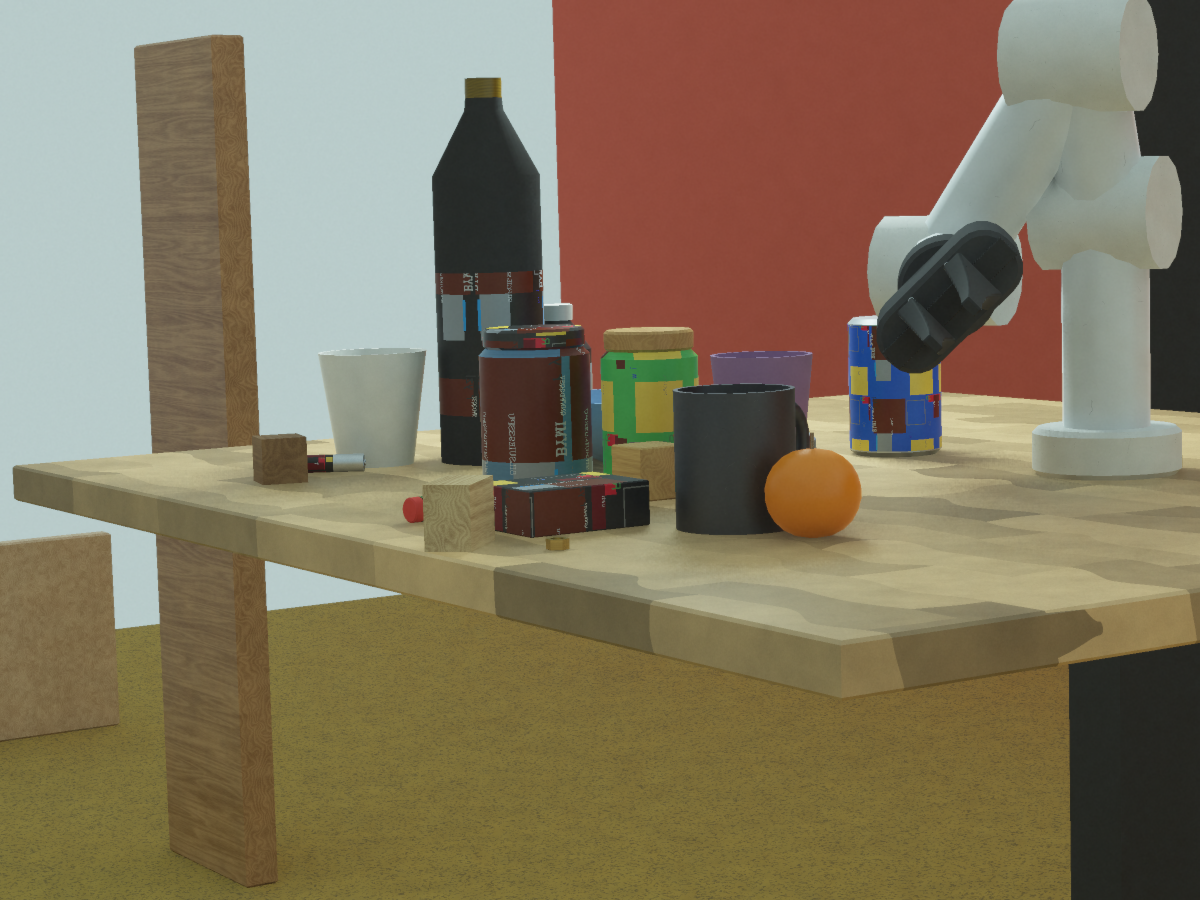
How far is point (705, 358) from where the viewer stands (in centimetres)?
685.3

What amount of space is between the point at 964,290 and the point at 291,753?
351.9cm

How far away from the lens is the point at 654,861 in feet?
13.810

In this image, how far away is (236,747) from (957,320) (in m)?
2.485

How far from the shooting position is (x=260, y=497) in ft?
6.443

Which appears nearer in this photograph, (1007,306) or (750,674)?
(750,674)

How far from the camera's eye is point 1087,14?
1.856 meters

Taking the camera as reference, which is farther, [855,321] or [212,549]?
[212,549]

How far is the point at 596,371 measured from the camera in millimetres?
7260

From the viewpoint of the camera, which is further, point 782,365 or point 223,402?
point 223,402

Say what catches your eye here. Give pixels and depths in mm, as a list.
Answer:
- box [570, 504]: 1712 mm
- nut [557, 543]: 1638 mm

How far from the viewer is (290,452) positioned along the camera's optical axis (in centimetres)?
204.8

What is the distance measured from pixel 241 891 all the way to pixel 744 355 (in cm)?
243.2

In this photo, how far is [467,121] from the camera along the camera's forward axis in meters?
2.138

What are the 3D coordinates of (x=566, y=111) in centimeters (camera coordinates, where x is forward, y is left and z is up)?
(727.6, 9.2, 92.8)

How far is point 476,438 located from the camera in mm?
2139

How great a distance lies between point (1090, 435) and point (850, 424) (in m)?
0.270

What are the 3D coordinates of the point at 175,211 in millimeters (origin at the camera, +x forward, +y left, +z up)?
(4138, 661, 372)
